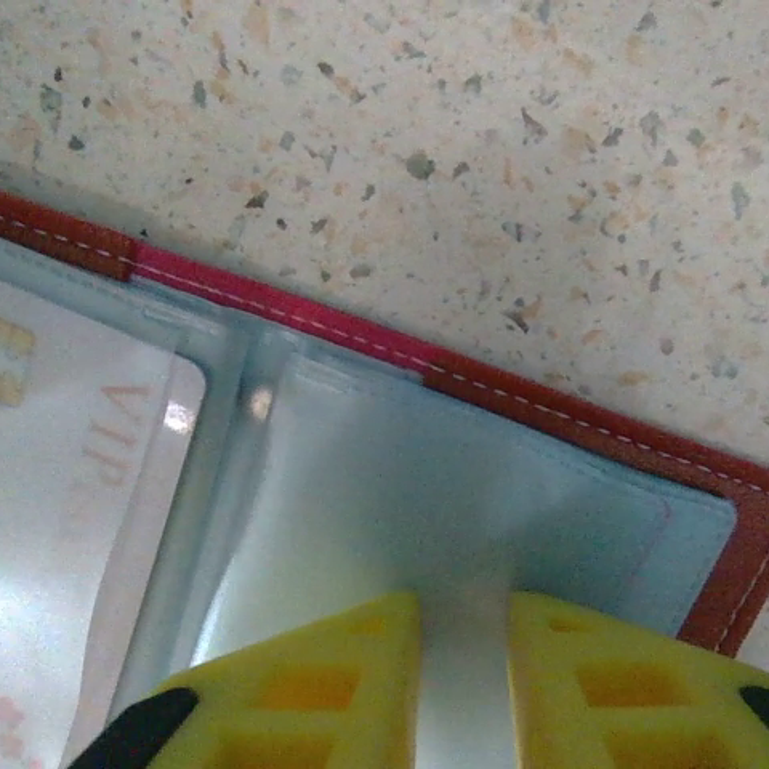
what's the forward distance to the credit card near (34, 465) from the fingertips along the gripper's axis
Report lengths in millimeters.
7 mm

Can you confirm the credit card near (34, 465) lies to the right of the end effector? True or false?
false

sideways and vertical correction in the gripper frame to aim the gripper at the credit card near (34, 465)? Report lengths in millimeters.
left by 62 mm and up by 23 mm

